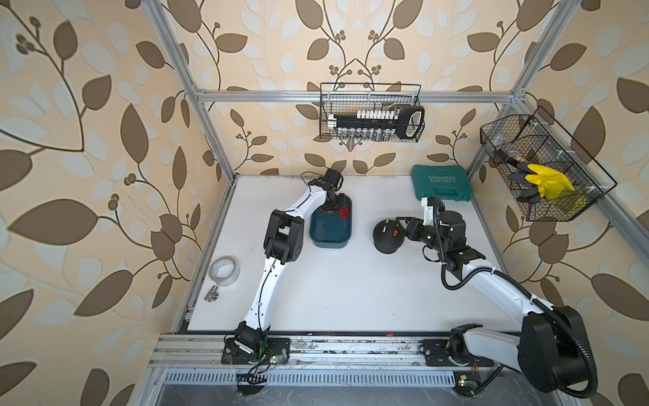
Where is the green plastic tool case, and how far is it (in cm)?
(449, 182), 113.7 cm
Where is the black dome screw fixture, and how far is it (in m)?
(385, 236), 0.903 m
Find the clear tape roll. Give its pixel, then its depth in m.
(224, 270), 0.924 m
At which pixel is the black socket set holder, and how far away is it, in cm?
(379, 124), 86.0 cm
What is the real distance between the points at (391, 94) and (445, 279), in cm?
66.5
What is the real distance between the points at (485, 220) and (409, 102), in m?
0.635
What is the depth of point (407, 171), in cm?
124.1
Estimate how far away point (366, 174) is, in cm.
126.2
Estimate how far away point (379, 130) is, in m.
0.869
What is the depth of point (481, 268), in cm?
55.4
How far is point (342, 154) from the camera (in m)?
1.169
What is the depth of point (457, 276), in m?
0.624
